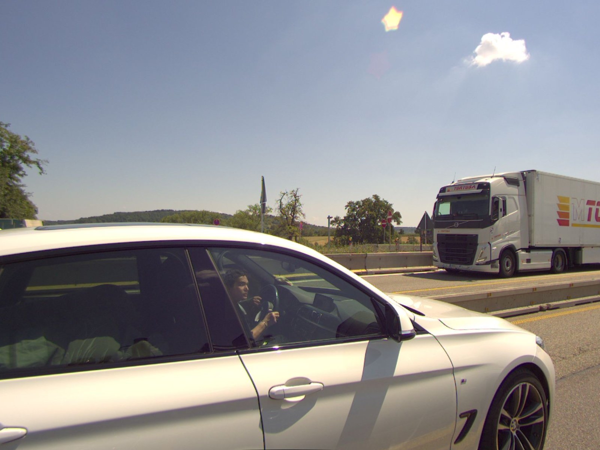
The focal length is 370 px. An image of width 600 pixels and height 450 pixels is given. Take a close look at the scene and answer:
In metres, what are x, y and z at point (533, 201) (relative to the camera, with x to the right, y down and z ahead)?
(9.40, -0.91, 15.17)

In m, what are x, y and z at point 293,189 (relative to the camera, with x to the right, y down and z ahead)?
(-1.09, -5.31, 57.43)

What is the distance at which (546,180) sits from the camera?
15.5m

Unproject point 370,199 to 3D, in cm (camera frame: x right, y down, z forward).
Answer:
(1416, -499, 7493)

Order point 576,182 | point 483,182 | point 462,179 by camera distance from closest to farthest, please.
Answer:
point 483,182 → point 462,179 → point 576,182

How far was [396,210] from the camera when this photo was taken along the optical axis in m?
76.4

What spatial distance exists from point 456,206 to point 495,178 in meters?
2.41

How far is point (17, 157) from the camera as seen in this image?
43135mm

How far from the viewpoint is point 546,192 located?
50.8 feet

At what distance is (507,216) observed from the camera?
14108mm

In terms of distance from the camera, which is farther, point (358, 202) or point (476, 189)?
point (358, 202)

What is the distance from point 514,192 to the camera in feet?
47.3

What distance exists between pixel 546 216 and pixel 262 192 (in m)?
11.8

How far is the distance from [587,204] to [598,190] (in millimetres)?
1479

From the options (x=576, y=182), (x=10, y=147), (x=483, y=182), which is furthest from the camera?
(x=10, y=147)

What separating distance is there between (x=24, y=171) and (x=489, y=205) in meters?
53.2

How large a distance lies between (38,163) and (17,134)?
4.17 m

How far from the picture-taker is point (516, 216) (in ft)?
47.4

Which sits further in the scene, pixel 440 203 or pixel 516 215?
pixel 440 203

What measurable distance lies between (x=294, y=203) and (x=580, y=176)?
42.6 metres

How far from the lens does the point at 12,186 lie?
39820 millimetres

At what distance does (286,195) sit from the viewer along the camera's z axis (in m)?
57.6

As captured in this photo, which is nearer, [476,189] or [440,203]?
[476,189]
